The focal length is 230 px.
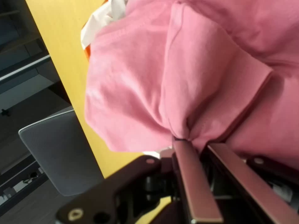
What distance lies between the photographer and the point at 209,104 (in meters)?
0.14

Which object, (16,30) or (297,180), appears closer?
(297,180)

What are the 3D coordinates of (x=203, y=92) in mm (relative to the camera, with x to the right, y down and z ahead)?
(31, -11, 130)

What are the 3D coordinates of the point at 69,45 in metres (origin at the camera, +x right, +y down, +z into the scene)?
(-0.187, -0.158, 0.537)

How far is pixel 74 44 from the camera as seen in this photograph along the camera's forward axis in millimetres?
518

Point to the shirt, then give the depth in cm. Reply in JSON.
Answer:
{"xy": [205, 71], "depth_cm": 12.9}

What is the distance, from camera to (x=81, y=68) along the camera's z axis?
1.866 feet

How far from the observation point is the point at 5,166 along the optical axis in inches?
100.54

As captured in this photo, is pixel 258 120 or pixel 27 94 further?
pixel 27 94

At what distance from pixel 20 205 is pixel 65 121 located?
2006 mm

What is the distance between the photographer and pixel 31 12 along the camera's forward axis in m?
0.58

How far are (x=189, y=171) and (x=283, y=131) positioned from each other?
0.06 m

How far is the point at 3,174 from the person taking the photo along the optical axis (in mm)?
2394

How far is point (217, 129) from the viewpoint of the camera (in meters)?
0.13

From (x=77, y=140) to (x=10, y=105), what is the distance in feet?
10.62

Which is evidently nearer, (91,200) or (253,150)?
(91,200)

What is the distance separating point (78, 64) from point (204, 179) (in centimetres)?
53.4

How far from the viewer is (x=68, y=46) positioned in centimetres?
54.7
